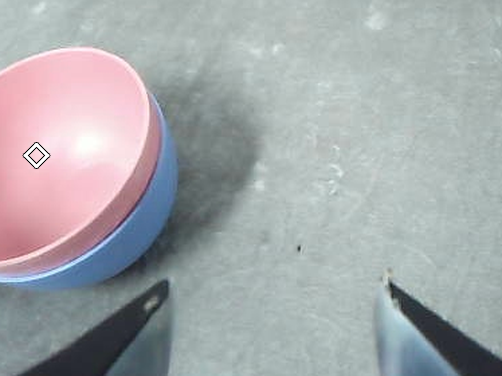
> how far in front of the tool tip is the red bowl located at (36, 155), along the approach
about 27.8 cm
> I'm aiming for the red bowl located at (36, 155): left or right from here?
left
